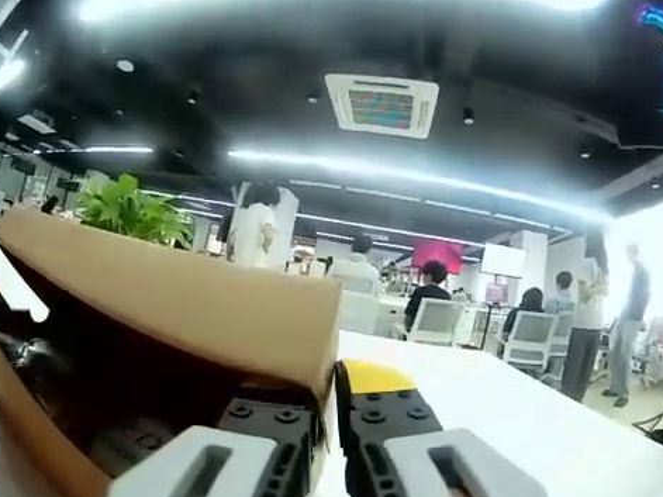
From the viewpoint of this photo, the surface at <451, 258> is 3.17 m away.
In this image, the depth of the surface at <231, 196> is roughly 4.52 m.
Between the surface at <116, 87> and the surface at <451, 258>, the distance is 4.50 m.
The surface at <197, 176> is at a depth of 4.46 m.
The surface at <231, 196> and the surface at <213, 9> sit about 3.19 m from each other.
The straight-line distance between the surface at <197, 176> and the surface at <470, 386> is 4.88 m.
The surface at <116, 87> has a depth from the camera of 2.46 m.
